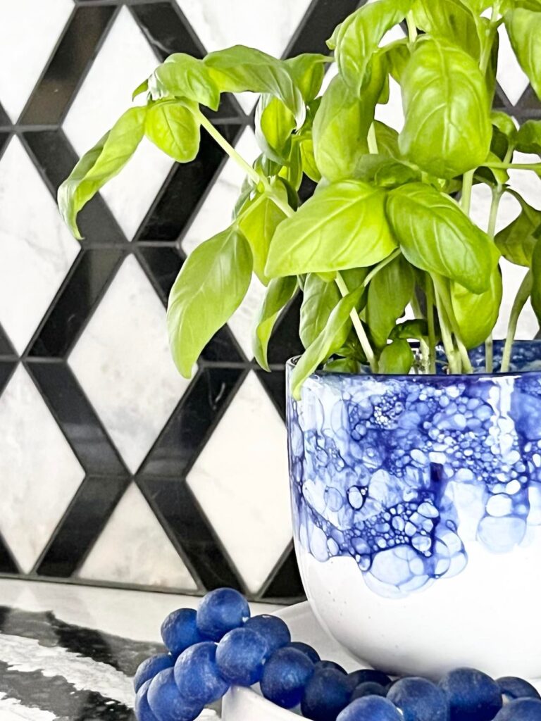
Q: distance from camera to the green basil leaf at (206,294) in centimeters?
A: 54.4 centimeters
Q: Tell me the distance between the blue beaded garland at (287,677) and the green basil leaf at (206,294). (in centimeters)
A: 14.1 centimeters
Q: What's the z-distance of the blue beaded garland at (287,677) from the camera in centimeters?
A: 52.9 centimeters
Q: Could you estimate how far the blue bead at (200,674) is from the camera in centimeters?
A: 53.4 centimeters
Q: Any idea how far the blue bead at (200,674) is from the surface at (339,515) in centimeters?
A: 7.6 centimeters
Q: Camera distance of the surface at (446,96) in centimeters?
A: 49.7 centimeters
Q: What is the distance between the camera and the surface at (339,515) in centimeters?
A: 54.6 centimeters
